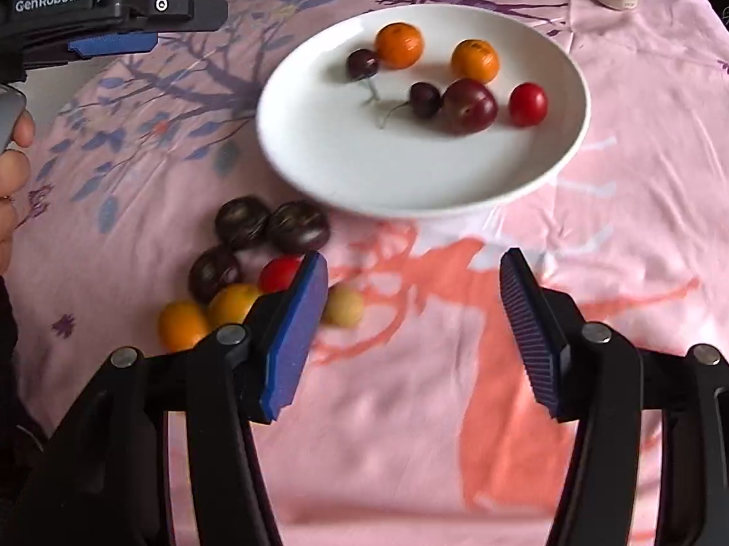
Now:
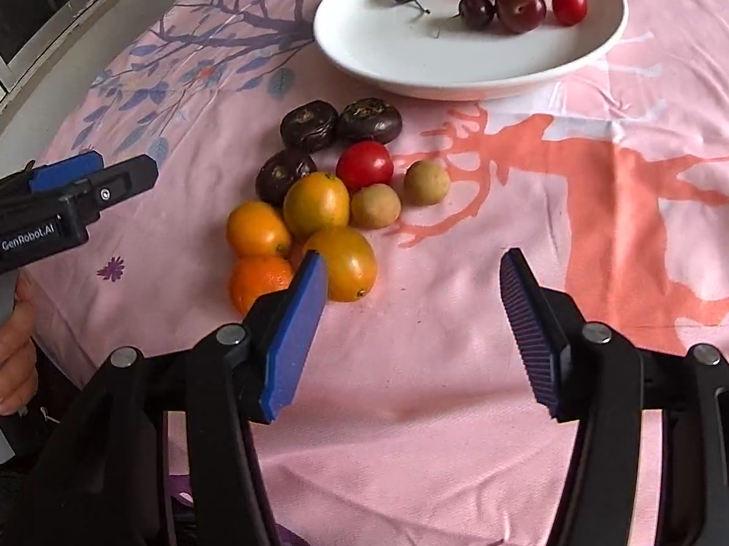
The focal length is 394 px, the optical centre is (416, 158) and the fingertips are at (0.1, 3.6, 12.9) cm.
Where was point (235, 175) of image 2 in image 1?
[174, 256]
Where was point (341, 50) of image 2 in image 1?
[281, 138]
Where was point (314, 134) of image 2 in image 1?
[244, 235]
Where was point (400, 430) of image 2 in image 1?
[296, 530]
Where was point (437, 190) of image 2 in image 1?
[351, 317]
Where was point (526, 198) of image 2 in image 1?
[440, 331]
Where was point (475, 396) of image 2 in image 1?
[365, 510]
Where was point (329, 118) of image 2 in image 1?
[260, 219]
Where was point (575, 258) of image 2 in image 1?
[476, 400]
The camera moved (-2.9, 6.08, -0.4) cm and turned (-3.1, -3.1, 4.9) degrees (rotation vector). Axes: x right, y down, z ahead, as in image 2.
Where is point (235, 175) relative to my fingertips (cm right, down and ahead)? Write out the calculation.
In image 1: (174, 256)
Lens distortion: too large to triangulate
Estimated depth ≈ 26.0 cm
Right of the camera ≈ -12.9 cm
Down from the camera ≈ 1.2 cm
Offset = (right, down, depth) - fingertips = (-12.9, 1.2, 26.0) - (0.1, 3.6, 12.9) = (-13.0, -2.4, 13.1) cm
Would closing now pinch that exact spot? no
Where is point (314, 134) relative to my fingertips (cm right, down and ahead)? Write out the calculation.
In image 1: (244, 235)
Lens distortion: too large to triangulate
Estimated depth ≈ 24.4 cm
Right of the camera ≈ -6.5 cm
Down from the camera ≈ -1.5 cm
Offset = (right, down, depth) - fingertips = (-6.5, -1.5, 24.4) - (0.1, 3.6, 12.9) = (-6.6, -5.1, 11.5) cm
Would closing now pinch that exact spot? no
